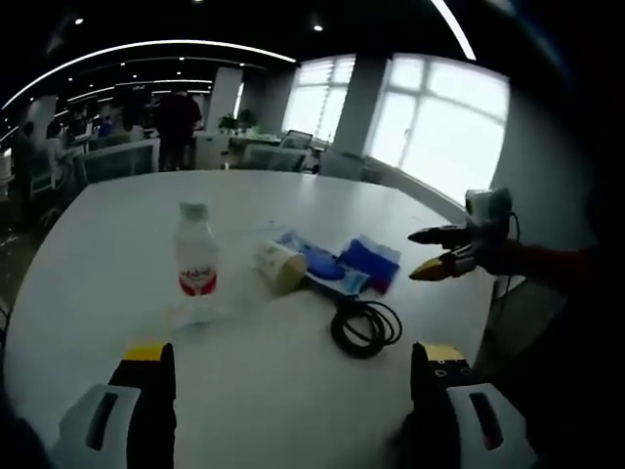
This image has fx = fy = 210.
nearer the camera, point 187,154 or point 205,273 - point 205,273
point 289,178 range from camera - 94.4 centimeters
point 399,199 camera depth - 109.9 centimeters
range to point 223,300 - 31.0 centimeters
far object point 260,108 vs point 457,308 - point 260,108
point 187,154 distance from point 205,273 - 275.3 centimeters
